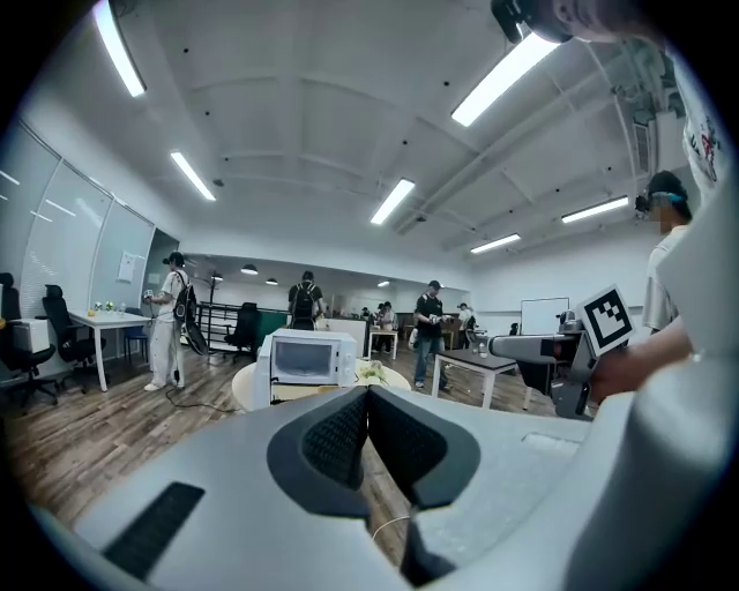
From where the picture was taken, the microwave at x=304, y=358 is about 3 feet away.
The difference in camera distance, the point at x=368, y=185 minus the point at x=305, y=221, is -2 feet.
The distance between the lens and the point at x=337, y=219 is 13 feet.
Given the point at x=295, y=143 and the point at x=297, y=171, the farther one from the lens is the point at x=297, y=171.
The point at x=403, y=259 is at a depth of 15 feet.
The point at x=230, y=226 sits 11 feet from the camera.
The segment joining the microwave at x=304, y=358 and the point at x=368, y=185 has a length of 11 feet.
